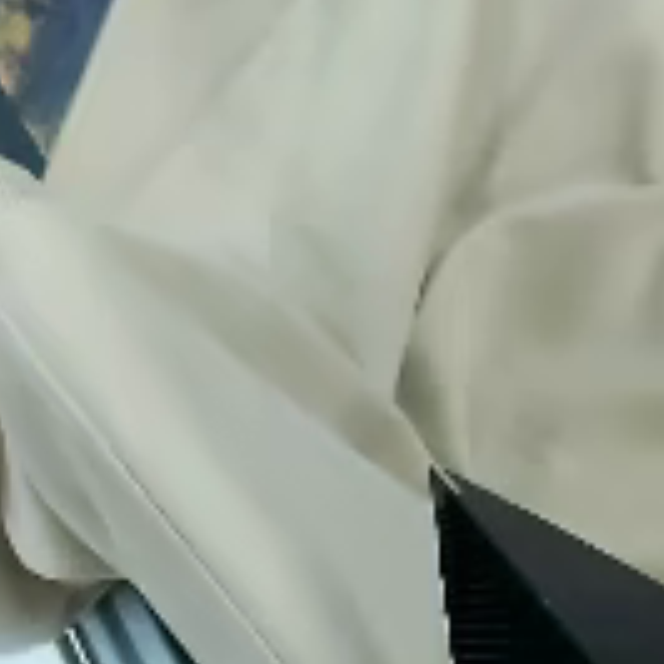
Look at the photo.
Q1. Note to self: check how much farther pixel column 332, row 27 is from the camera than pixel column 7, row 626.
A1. About 0.120 m

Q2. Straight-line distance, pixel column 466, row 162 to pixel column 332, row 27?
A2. About 0.105 m

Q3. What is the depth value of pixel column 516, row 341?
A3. About 0.512 m

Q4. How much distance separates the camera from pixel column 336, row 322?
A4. About 0.519 m

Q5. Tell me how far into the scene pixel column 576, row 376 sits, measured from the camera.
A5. About 0.503 m

